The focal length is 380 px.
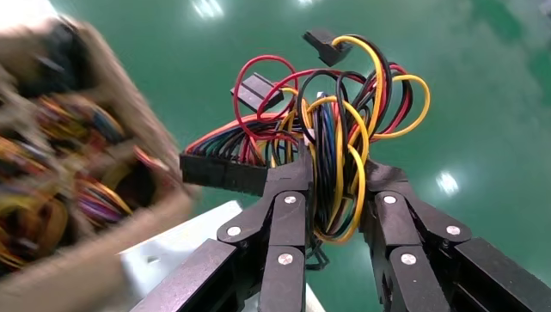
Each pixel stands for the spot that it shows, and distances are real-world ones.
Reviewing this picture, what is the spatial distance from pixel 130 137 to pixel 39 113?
0.314 ft

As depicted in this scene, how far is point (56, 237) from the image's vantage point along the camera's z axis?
39.7cm

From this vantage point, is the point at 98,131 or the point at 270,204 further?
the point at 98,131

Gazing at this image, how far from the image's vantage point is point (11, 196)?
382 mm

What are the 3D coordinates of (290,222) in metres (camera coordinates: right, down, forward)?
(0.004, 0.018, 0.103)

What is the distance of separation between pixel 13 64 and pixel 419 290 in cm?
52.2

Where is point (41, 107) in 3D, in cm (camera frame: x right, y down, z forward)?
(-25.9, -5.5, 43.6)

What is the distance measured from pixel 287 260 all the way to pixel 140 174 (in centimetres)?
42.5

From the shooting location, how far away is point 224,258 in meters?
0.092

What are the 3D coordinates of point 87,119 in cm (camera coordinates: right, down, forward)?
(-21.7, -4.3, 45.3)

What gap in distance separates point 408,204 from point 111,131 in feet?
1.372

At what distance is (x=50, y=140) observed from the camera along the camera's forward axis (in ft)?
1.440

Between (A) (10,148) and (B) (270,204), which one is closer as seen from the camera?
(B) (270,204)

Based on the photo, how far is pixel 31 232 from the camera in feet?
1.267

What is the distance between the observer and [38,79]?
46.2 centimetres

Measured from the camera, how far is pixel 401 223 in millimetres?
99

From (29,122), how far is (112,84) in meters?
0.097

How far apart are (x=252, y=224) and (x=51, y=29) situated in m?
0.468

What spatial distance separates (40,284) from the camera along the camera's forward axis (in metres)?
0.359

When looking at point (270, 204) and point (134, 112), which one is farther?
point (134, 112)

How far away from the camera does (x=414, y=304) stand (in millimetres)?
74
